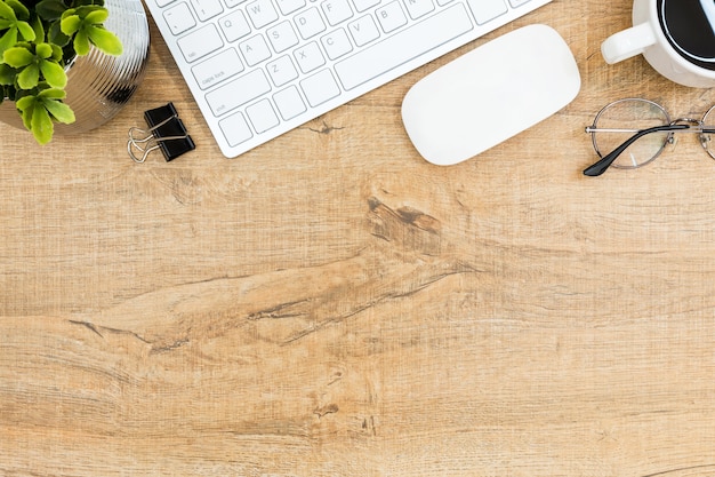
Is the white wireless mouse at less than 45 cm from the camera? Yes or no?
no
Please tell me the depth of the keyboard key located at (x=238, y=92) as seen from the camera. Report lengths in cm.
57.4 cm
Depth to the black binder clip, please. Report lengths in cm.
57.8 cm
